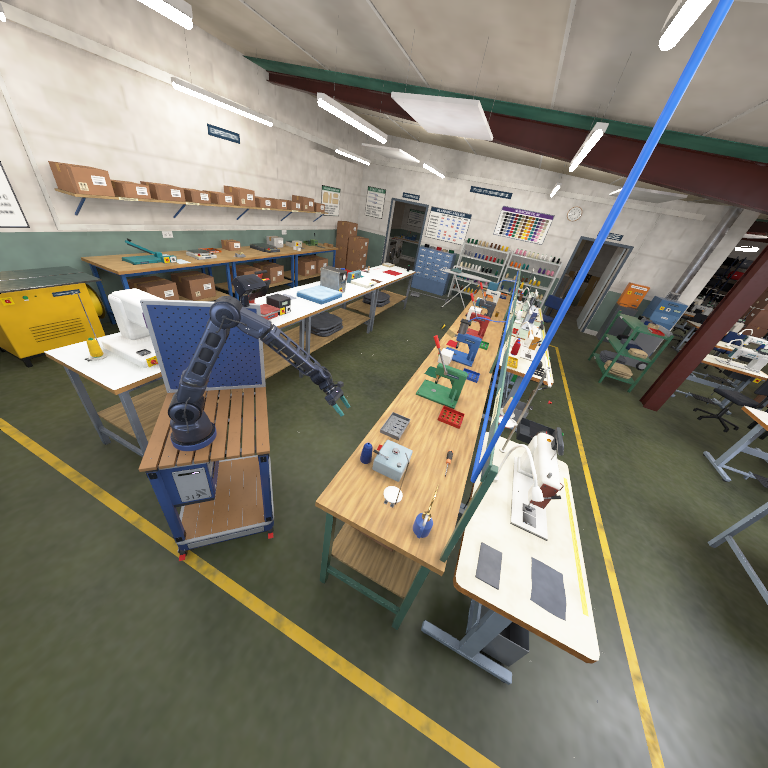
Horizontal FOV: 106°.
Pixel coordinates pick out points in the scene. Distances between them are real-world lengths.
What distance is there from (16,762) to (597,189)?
9890 mm

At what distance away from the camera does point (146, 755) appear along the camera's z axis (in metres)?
1.17

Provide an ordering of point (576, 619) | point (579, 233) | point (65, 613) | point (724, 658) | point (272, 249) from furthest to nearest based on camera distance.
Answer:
point (579, 233)
point (272, 249)
point (724, 658)
point (65, 613)
point (576, 619)

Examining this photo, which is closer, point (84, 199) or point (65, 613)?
point (65, 613)

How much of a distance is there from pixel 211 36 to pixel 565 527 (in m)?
6.76

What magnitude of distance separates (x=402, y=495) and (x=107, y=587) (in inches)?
68.71

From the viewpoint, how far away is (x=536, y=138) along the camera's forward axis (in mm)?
3746

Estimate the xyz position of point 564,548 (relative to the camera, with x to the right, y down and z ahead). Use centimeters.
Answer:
(89.0, 81.1, 140.2)

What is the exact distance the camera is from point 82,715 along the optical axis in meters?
1.22

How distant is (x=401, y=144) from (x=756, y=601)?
9736 millimetres

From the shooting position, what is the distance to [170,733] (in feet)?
4.01

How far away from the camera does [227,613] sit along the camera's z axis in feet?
5.19

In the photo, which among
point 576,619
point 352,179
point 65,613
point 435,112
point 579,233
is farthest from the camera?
point 352,179

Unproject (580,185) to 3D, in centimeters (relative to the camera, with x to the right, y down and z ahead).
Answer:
(439.7, -444.2, 636.0)

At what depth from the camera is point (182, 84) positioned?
3224 millimetres

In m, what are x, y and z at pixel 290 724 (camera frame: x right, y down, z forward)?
(-0.427, 1.554, 1.297)

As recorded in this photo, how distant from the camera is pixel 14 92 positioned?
2642mm

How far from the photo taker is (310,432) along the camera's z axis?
2.84 m

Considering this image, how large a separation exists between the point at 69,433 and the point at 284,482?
6.038 ft

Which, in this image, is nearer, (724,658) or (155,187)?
(724,658)

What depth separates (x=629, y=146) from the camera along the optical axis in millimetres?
3450

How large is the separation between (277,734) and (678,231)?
9583 millimetres

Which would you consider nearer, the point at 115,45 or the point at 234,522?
the point at 234,522
